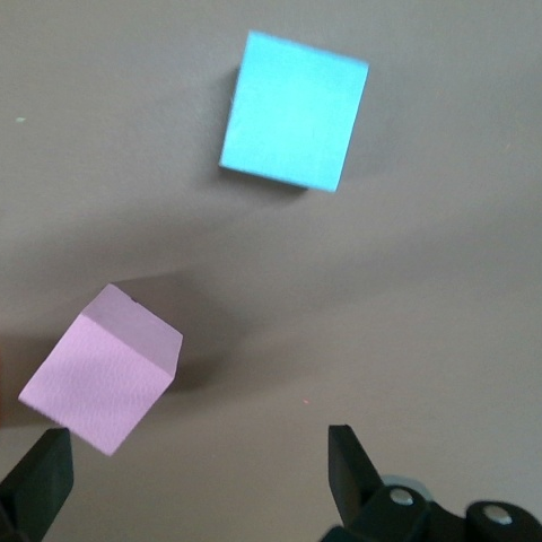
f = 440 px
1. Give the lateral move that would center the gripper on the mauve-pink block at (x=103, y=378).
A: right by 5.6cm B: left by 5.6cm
B
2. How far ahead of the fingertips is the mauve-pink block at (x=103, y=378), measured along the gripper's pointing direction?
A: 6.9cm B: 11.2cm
A
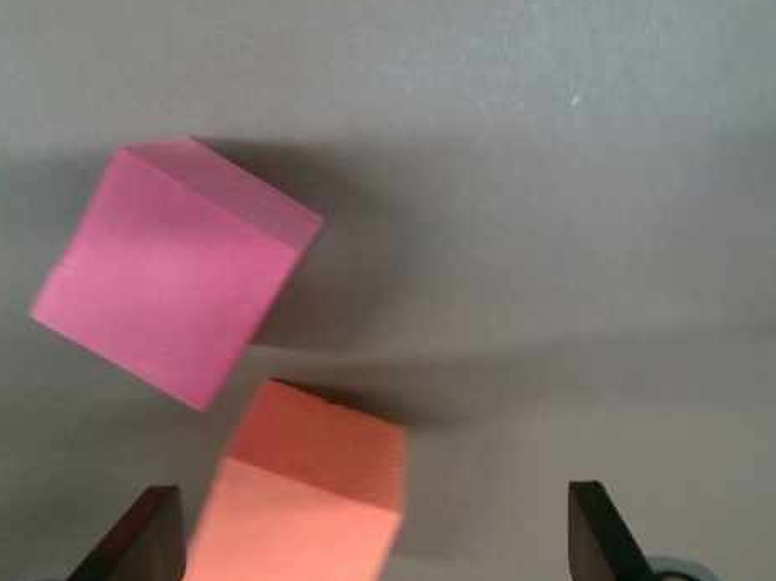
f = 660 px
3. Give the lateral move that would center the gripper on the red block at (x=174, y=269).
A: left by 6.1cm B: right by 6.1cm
A
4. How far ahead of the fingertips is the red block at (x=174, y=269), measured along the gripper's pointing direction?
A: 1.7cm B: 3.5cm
B
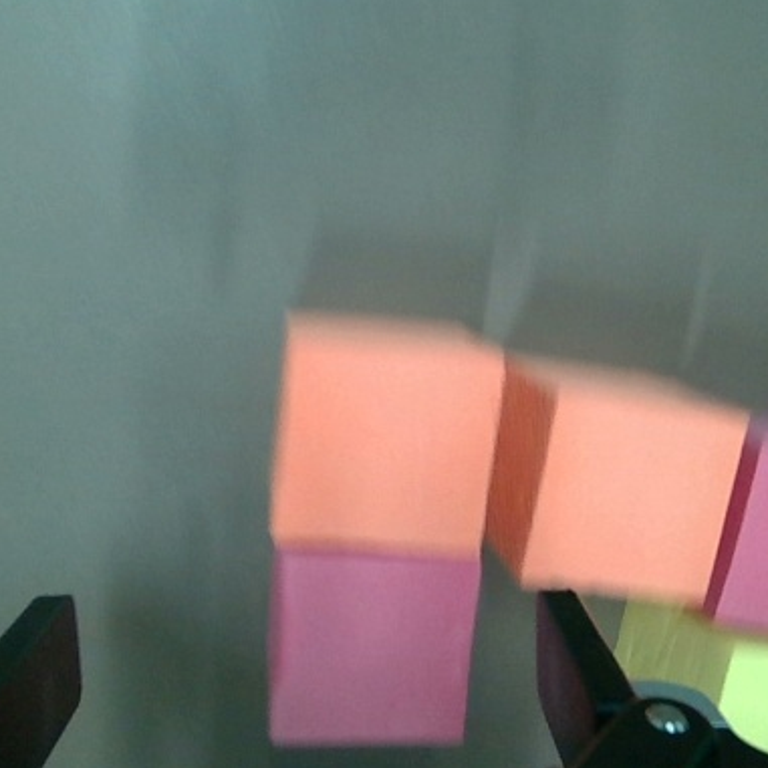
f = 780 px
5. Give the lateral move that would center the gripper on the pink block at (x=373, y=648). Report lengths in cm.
Right by 1.5cm.
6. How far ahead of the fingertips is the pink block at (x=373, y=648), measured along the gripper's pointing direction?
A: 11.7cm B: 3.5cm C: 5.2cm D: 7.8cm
C
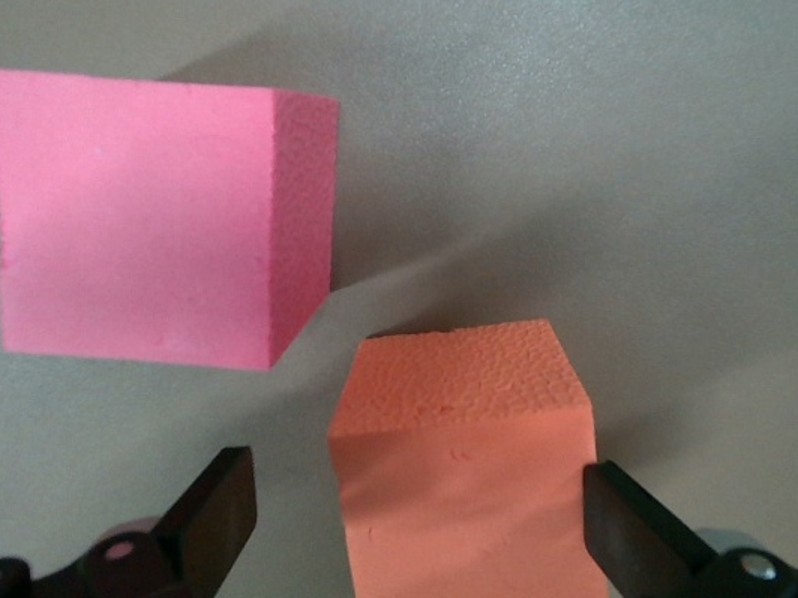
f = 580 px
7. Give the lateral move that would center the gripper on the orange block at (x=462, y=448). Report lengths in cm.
Right by 1.0cm.
